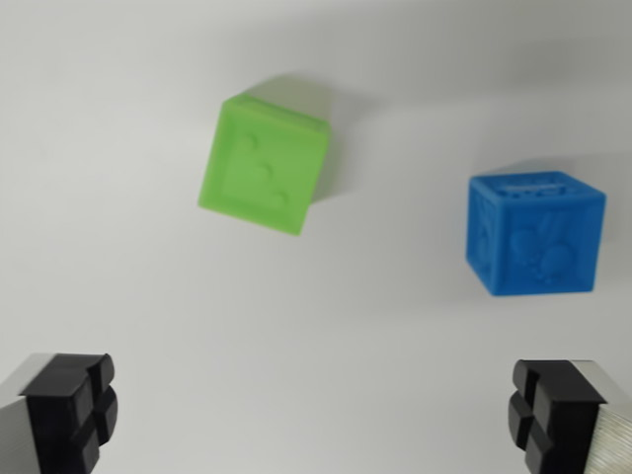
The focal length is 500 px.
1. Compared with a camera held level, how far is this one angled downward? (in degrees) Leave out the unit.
71
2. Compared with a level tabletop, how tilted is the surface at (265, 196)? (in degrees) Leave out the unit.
2
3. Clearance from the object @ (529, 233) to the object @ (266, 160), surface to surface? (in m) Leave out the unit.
0.091
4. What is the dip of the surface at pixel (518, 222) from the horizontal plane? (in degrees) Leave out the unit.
2
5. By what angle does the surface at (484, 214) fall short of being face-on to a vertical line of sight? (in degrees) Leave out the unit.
88
